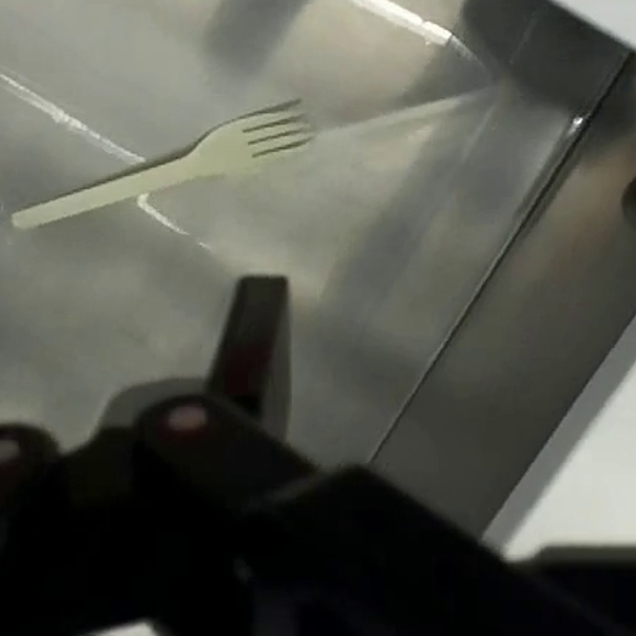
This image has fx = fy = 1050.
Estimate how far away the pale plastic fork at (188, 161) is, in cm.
51.0
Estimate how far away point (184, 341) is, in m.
0.537
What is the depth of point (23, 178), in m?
0.504
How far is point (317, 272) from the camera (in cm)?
52.9
